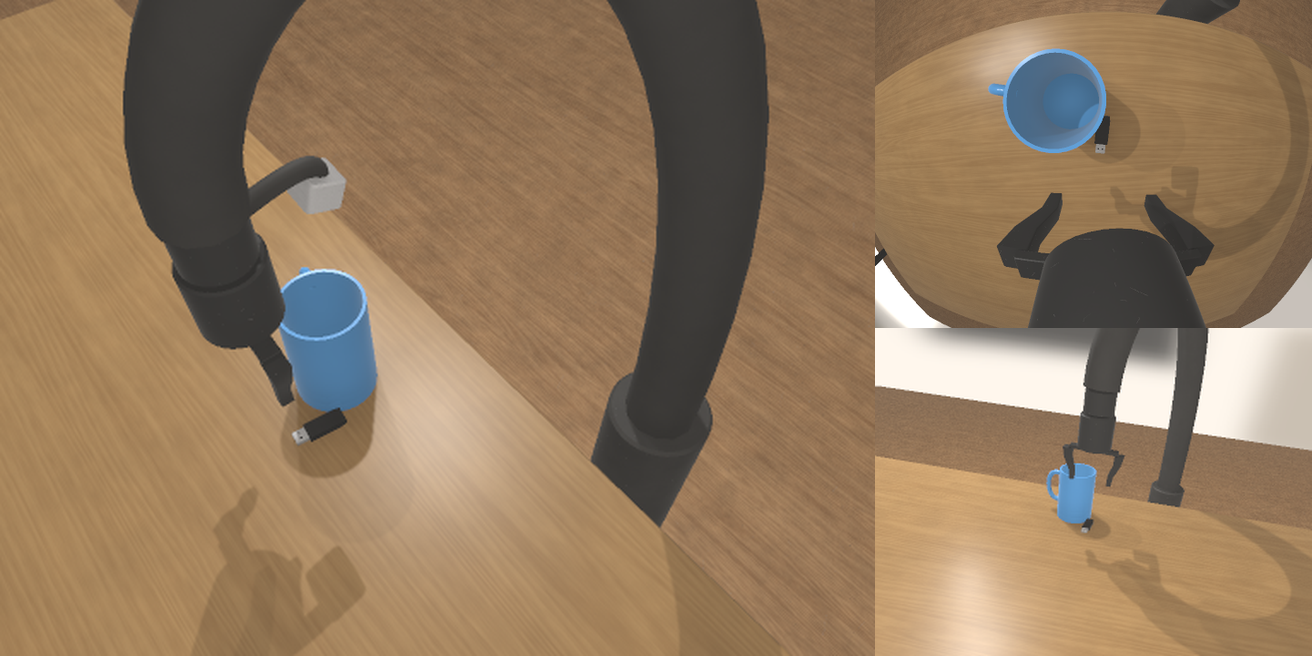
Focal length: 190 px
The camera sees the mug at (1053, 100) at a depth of 22.6 centimeters.
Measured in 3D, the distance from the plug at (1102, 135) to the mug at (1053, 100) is 7.4 centimeters.
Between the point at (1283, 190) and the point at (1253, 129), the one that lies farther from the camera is the point at (1283, 190).
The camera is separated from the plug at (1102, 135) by 23.5 centimeters.
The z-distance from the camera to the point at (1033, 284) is 34.3 centimeters.
